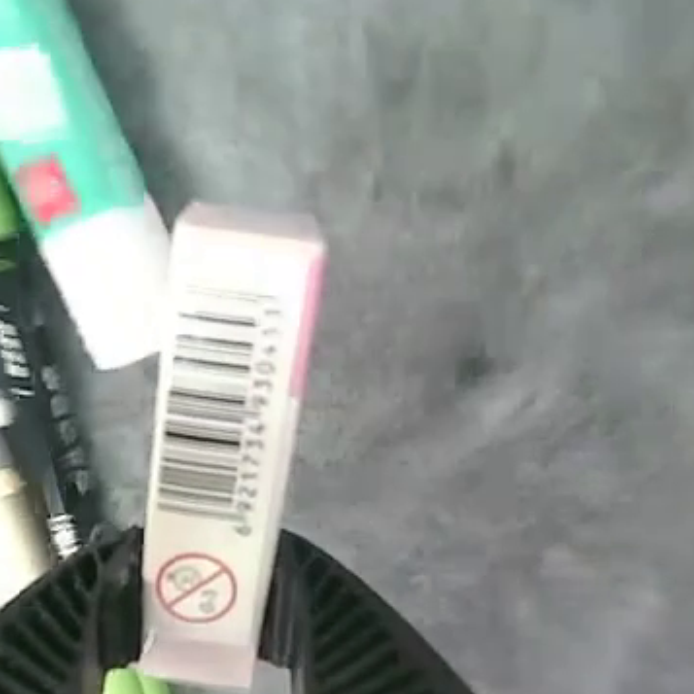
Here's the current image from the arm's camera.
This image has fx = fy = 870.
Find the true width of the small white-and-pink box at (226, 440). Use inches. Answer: 0.7
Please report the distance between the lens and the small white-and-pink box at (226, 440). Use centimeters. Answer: 10.5
